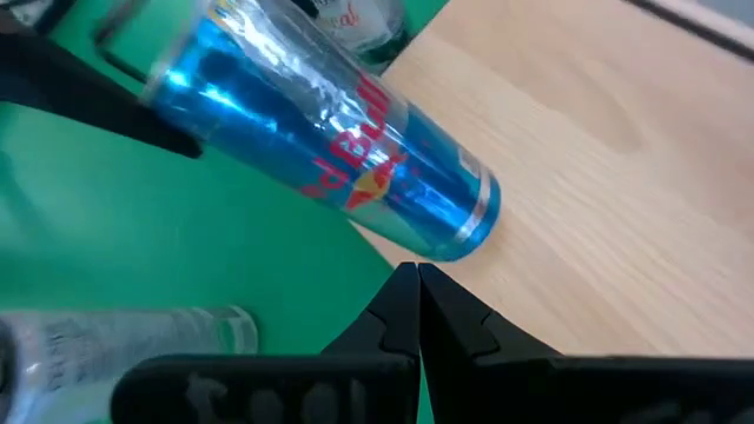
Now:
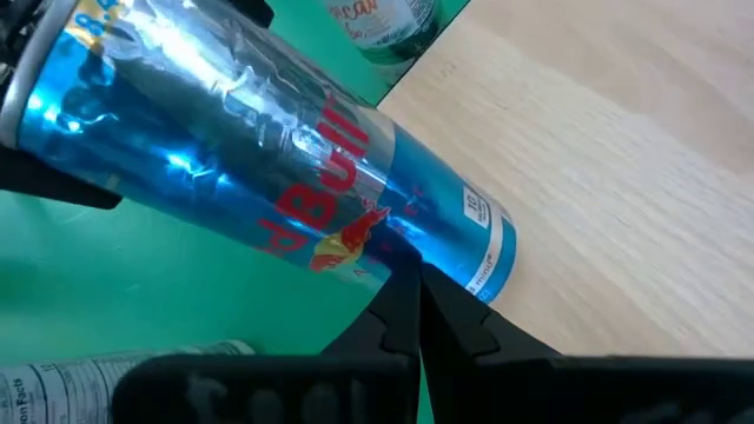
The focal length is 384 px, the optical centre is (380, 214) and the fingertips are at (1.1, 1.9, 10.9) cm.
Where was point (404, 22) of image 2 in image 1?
[380, 33]
